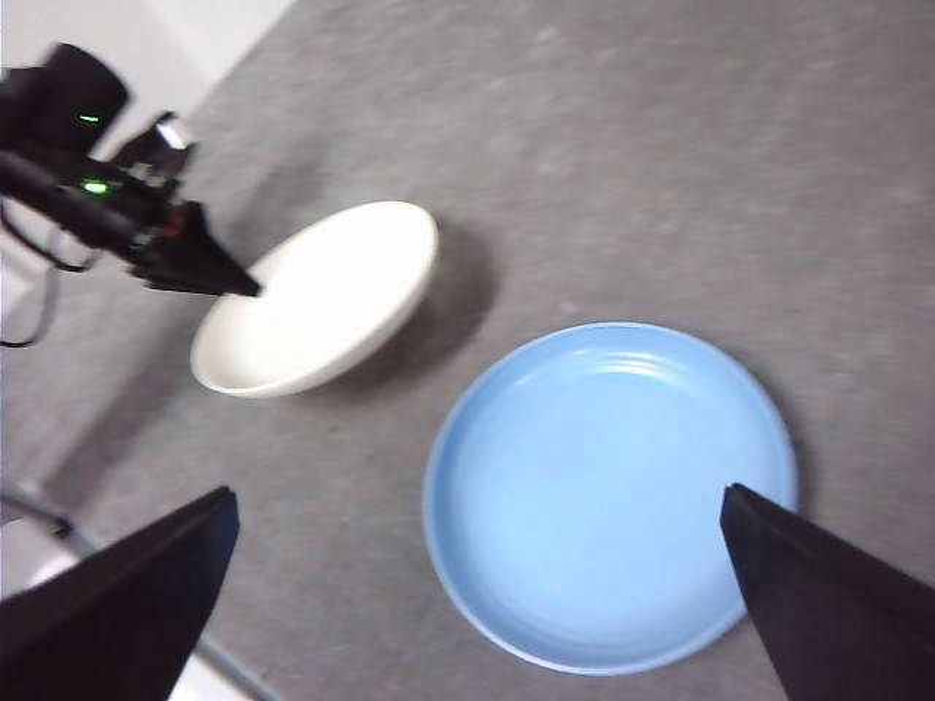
* **the blue plate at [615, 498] along-axis offset from the jaw tips (meters):** 0.210
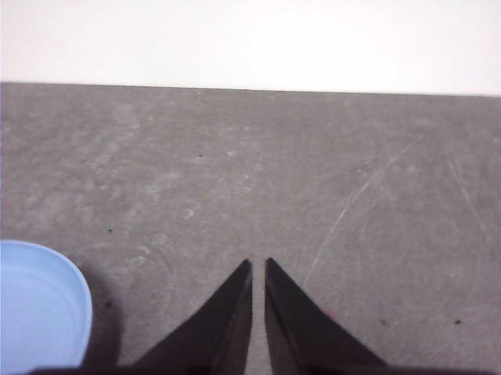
* **the blue plate at [35, 308] along-axis offset from the jaw tips (meters):** 0.098
